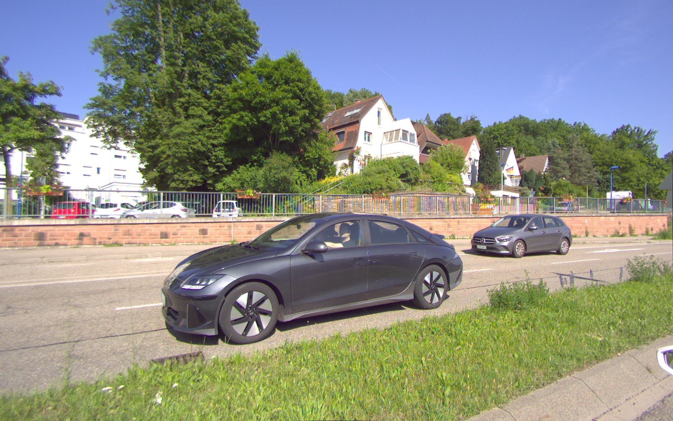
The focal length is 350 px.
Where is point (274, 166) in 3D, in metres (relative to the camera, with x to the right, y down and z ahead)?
(-4.51, -3.07, 23.98)

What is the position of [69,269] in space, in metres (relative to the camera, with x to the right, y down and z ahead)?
(-6.41, 1.28, 8.20)

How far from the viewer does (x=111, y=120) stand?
2714 centimetres

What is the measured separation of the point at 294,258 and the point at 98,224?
11743mm

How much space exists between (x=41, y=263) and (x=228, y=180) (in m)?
18.3

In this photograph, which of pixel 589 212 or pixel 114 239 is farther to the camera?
pixel 589 212

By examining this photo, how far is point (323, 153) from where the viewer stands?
98.6 ft

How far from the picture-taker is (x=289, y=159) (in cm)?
2853

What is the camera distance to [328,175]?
3012 centimetres

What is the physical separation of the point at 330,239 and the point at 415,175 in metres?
23.7

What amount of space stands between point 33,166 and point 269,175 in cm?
2897

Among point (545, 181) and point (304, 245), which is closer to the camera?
point (304, 245)

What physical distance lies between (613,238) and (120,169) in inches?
2212

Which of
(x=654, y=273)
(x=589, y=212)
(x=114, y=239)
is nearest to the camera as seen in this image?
(x=654, y=273)

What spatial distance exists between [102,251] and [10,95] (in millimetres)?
7030

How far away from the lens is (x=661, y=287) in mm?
6122

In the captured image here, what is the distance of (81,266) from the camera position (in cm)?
867

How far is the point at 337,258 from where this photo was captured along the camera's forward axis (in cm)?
464

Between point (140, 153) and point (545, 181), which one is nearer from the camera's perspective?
point (140, 153)

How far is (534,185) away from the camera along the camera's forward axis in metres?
60.7

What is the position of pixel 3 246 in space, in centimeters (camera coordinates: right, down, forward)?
(-1089, 104, 1120)

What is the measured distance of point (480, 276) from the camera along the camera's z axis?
815 cm

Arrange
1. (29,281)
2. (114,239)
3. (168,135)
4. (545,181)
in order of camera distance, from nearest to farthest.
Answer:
(29,281) → (114,239) → (168,135) → (545,181)
